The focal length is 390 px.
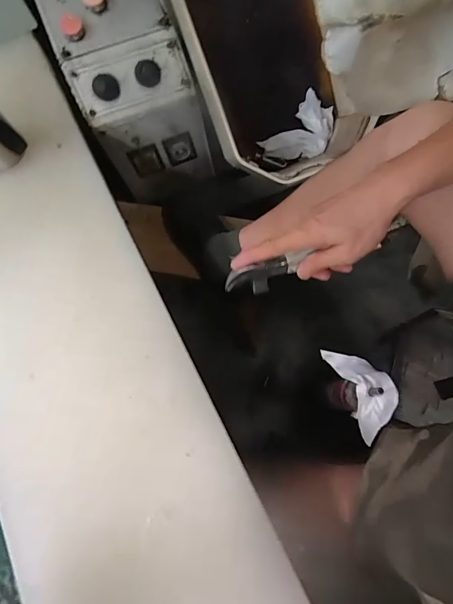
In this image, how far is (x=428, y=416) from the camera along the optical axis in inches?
37.87

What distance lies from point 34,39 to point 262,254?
0.612 meters

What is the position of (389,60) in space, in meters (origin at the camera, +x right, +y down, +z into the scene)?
(0.175, -0.260, 0.371)

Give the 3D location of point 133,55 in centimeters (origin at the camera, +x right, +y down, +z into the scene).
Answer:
(-15.0, -40.3, 58.5)

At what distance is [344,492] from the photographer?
544 millimetres

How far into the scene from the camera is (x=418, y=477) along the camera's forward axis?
483mm

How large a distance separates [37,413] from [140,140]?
1.585ft

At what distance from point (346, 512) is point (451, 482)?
0.138 m

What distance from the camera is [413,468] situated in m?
0.492

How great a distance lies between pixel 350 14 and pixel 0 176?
50.8cm

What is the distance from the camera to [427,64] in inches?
14.66

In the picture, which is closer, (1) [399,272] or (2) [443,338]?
(2) [443,338]

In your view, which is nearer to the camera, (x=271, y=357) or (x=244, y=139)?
(x=244, y=139)

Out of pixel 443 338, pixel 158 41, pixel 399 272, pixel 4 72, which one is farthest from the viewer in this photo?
pixel 399 272

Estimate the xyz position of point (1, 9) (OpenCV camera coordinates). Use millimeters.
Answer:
(-363, -475, 586)

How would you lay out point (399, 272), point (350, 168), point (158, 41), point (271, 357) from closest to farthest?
1. point (350, 168)
2. point (158, 41)
3. point (399, 272)
4. point (271, 357)

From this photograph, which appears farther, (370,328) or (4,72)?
(370,328)

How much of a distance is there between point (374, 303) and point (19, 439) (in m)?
1.005

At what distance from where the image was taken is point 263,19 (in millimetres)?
499

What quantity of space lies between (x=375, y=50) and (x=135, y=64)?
15.54 inches

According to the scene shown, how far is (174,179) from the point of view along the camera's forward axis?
0.810m

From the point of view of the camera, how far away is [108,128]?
63.3 cm

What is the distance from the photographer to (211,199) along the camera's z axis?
2.720ft
